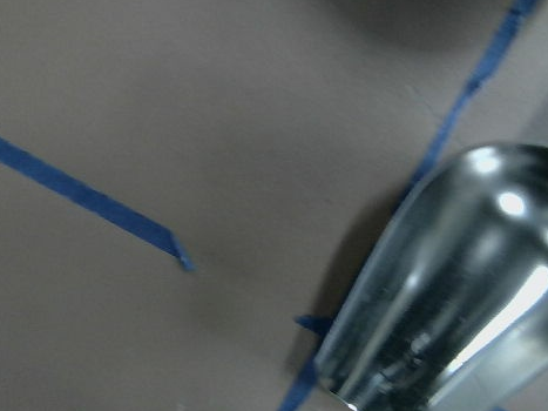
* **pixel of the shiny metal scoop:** x=480, y=288
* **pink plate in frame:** No
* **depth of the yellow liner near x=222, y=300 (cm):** Can't see any yellow liner
